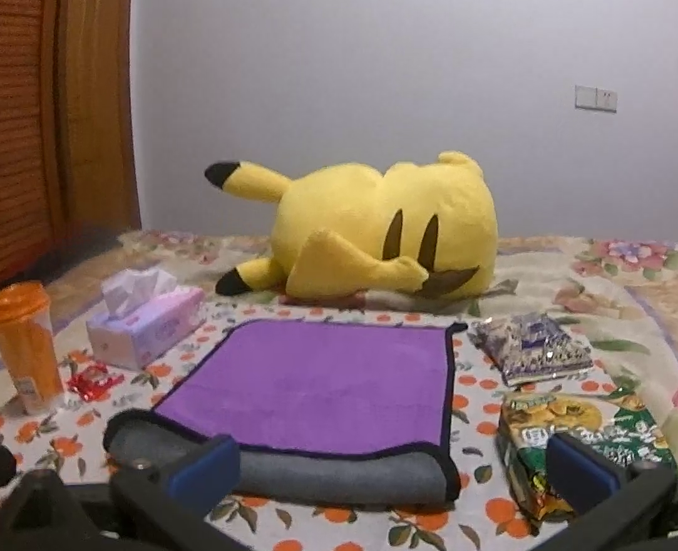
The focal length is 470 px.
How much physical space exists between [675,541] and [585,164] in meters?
1.83

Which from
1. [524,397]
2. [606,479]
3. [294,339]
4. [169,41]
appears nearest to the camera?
[606,479]

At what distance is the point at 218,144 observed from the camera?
6.327ft

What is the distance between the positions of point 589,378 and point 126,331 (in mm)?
547

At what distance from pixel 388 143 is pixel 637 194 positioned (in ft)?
3.32

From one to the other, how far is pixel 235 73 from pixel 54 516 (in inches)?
79.12

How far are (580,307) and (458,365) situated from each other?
1.072ft

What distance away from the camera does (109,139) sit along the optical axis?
72.04 inches

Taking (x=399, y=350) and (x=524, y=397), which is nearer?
(x=524, y=397)

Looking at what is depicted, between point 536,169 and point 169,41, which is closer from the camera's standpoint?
point 536,169

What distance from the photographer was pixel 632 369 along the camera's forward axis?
0.49 meters

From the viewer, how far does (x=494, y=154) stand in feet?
5.45

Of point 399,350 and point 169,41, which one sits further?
point 169,41

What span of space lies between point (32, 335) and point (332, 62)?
1.60 m

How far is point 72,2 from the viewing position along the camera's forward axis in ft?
4.73

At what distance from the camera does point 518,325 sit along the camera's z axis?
1.734 ft

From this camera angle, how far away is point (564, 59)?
1475mm

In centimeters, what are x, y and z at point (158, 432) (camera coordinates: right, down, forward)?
(-16.1, 13.1, 36.5)

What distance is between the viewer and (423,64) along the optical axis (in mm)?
1628

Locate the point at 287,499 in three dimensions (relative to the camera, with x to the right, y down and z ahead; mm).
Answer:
(-43, 169, 324)

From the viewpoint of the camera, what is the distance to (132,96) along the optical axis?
1.96 meters

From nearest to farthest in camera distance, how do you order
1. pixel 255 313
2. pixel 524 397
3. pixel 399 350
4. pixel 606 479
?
pixel 606 479 < pixel 524 397 < pixel 399 350 < pixel 255 313

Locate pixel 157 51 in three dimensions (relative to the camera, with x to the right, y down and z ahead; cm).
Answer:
(-86.3, -105.5, 186.4)
